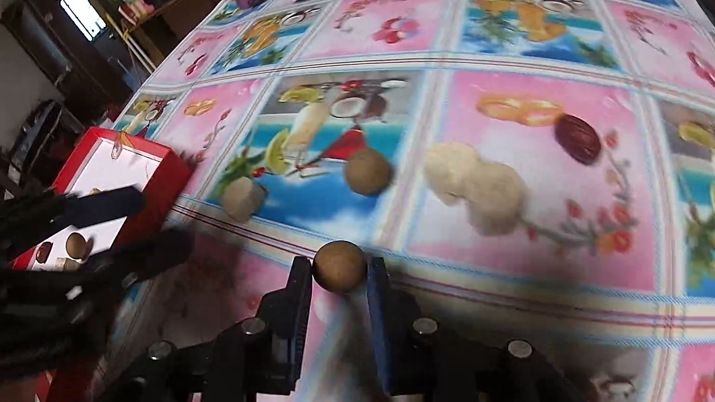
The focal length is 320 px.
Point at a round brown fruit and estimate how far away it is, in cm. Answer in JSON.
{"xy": [337, 268], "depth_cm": 11.0}
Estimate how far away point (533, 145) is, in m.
0.137
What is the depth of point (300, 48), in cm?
27.9
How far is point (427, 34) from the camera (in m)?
0.220
